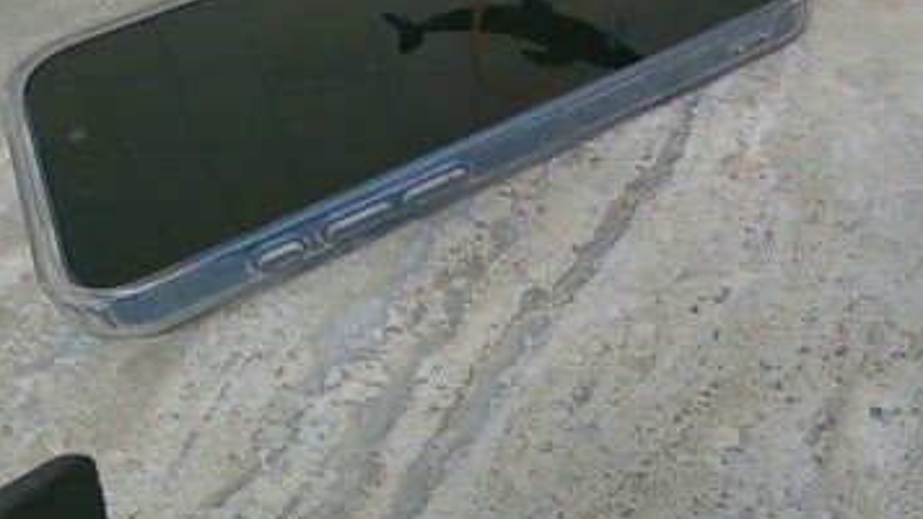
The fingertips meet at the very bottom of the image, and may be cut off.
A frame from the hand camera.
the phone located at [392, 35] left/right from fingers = 4 cm to the left
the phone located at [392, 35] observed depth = 20 cm
